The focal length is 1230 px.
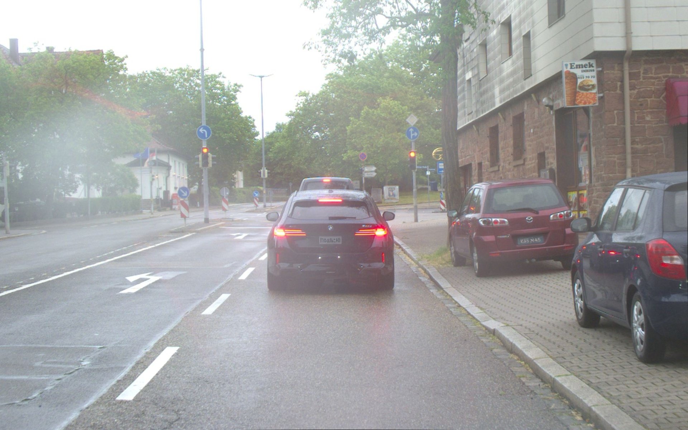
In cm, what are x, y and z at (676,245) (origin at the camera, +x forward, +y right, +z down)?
(913, 249, 26)

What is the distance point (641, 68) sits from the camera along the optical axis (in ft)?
76.8

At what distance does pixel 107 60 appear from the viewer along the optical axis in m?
76.7

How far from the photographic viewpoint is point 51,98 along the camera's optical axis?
7409cm

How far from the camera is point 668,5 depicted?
23161 millimetres

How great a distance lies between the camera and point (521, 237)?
62.5 ft

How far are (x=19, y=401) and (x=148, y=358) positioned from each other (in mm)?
2390

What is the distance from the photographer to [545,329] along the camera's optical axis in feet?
40.5

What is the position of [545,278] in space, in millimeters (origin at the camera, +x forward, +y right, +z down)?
(19000, 3150, 1039)

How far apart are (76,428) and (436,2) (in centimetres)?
1799

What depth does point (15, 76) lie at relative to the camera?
7491cm

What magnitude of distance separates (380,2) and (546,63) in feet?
19.1

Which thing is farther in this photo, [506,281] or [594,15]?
[594,15]

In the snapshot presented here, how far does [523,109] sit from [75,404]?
25.7 metres

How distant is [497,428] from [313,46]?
19.1 metres

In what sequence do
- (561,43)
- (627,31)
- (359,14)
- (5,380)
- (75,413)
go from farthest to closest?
(561,43), (359,14), (627,31), (5,380), (75,413)

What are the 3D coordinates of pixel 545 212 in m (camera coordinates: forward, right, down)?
(19.12, 3.18, 0.03)

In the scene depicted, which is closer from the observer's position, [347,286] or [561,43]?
[347,286]

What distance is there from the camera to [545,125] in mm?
30355

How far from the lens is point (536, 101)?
3150 centimetres

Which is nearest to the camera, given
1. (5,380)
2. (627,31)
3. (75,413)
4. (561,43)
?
(75,413)

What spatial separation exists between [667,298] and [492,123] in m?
29.7

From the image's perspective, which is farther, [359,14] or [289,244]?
[359,14]
